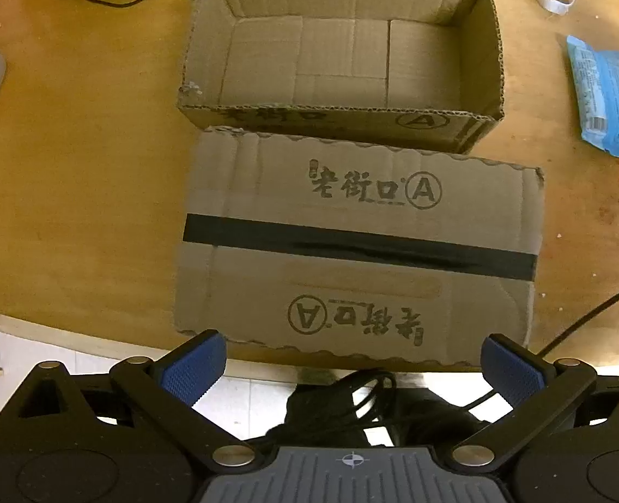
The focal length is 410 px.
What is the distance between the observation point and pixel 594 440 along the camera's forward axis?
0.053 meters

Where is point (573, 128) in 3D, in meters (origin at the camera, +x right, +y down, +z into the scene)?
(0.249, -0.118, 0.313)

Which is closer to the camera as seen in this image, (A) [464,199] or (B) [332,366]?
(A) [464,199]

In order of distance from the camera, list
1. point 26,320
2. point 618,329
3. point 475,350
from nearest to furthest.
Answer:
1. point 475,350
2. point 618,329
3. point 26,320

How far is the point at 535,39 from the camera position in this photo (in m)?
0.321

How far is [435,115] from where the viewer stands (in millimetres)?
247

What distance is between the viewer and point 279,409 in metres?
1.045

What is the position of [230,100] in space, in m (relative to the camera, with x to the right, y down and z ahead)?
(-0.072, -0.131, 0.334)

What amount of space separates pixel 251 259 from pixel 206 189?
0.053 m

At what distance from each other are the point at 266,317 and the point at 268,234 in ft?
0.163

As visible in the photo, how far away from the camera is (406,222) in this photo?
23.6cm

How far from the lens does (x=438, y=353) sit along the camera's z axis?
23.1 centimetres

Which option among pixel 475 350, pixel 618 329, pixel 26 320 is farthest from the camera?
pixel 26 320

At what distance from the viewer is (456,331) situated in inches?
9.09

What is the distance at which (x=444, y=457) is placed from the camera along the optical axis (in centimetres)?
5.9

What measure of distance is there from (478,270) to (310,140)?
13.0 cm

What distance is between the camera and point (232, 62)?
0.336 metres

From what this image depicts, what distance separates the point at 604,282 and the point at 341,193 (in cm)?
26.9

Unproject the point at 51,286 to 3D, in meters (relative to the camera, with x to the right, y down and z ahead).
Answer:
(-0.261, 0.036, 0.347)

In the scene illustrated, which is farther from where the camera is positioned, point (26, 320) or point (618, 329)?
point (26, 320)

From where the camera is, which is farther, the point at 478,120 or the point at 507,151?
the point at 507,151

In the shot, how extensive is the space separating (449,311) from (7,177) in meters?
0.463

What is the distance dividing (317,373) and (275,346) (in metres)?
0.098
